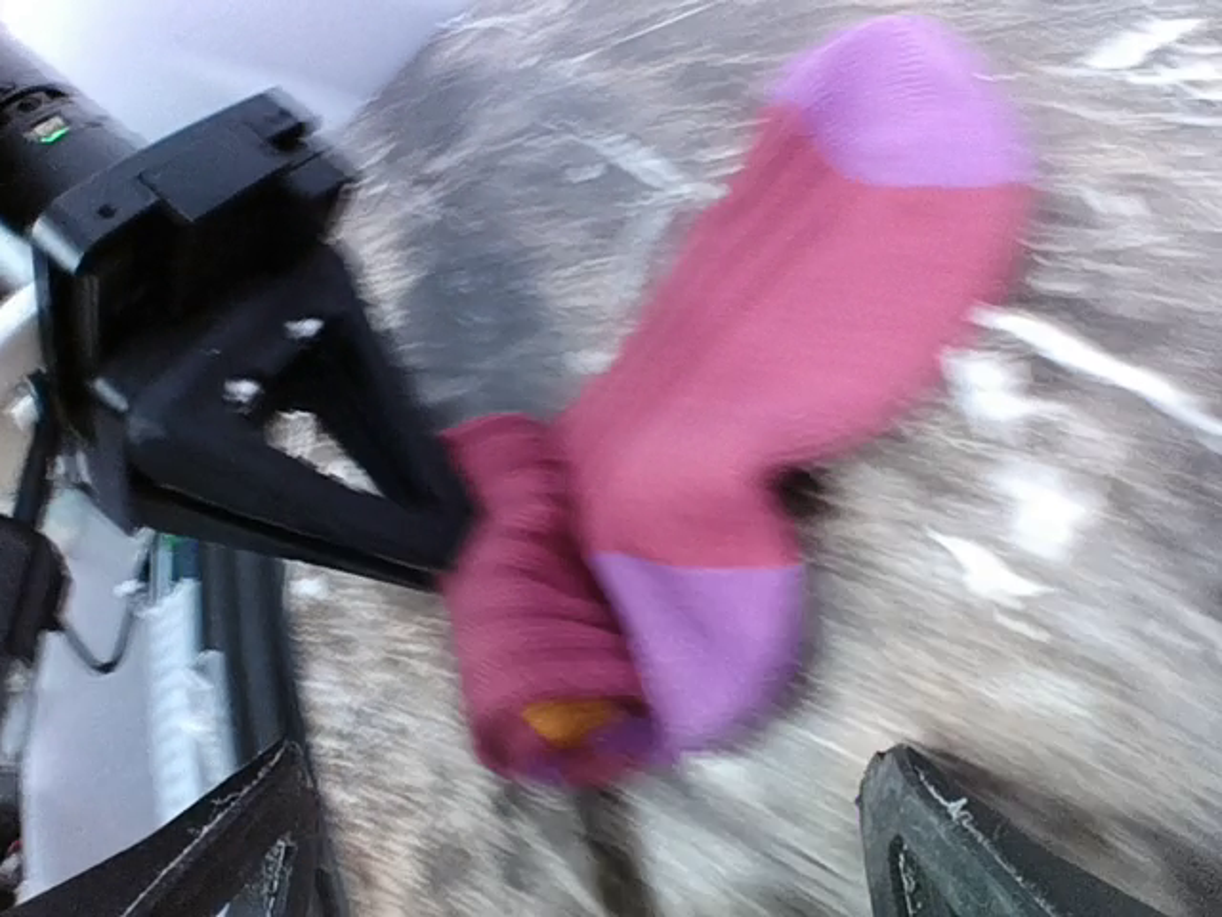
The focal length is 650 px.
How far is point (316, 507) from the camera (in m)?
0.118
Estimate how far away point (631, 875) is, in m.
0.113
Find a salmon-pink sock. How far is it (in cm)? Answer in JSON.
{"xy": [816, 295], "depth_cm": 13.2}
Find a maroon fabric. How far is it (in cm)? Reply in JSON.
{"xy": [537, 631], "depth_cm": 11.6}
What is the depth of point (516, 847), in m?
0.129
